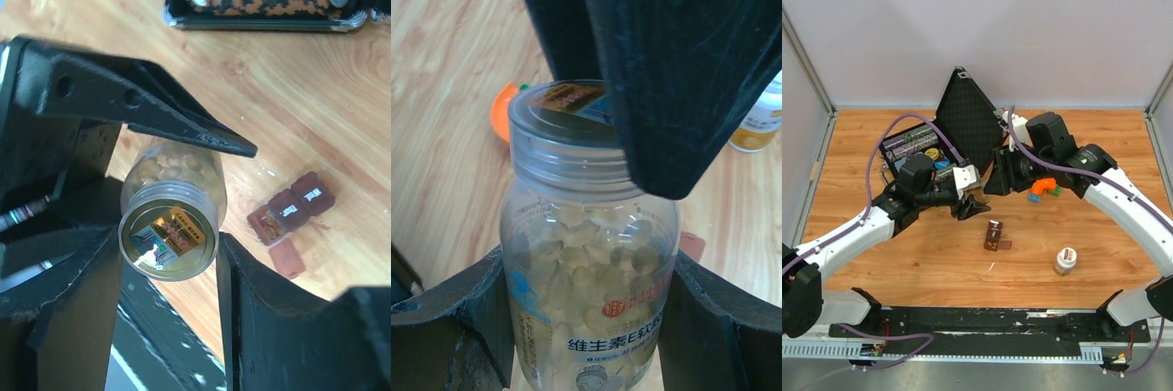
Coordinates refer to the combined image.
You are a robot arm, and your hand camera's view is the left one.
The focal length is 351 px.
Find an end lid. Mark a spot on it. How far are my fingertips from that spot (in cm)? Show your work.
Where the fingertips would meet: pixel (168, 235), depth ≈ 14.9 cm
End lid: pixel (288, 259), depth ≈ 34.6 cm
Ahead = object depth - fingertip depth = 34.6 - 14.9 = 19.7 cm
Right of the fingertips ≈ 11.0 cm
Down from the fingertips ≈ 4.7 cm
Total distance = sqrt(ahead^2 + right^2 + down^2) = sqrt(19.7^2 + 11.0^2 + 4.7^2) = 23.0 cm
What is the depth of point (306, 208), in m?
0.34
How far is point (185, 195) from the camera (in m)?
0.14
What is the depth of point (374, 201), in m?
0.34
